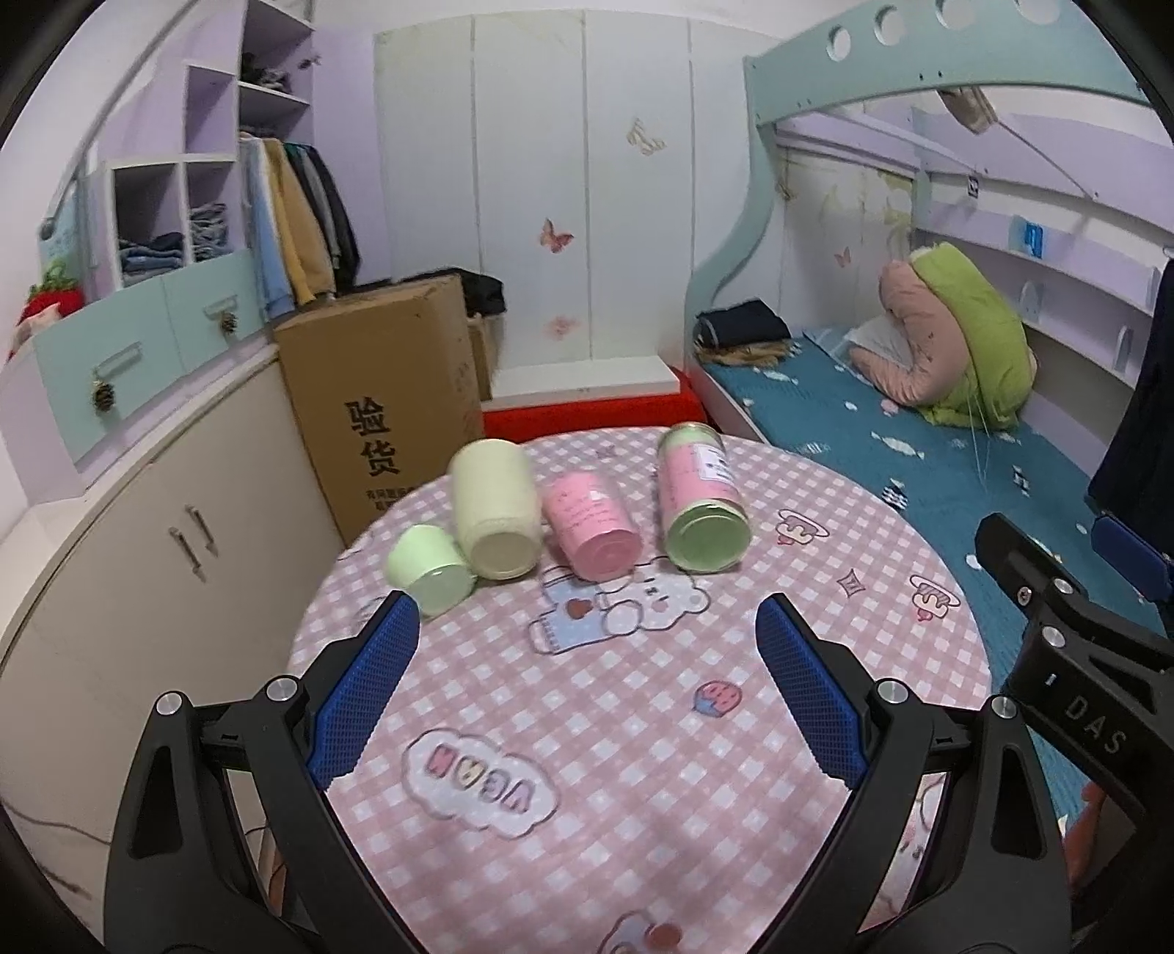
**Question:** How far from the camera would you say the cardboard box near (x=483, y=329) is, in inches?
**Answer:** roughly 53.4 in

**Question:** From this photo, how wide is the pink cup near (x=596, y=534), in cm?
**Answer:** roughly 5.6 cm

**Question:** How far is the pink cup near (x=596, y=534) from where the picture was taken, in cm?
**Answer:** roughly 32.1 cm

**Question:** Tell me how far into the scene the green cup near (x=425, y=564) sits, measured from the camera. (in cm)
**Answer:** roughly 30.3 cm

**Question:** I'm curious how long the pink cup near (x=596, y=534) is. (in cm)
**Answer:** roughly 9.1 cm

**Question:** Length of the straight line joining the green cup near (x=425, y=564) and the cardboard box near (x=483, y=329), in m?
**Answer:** roughly 1.193 m

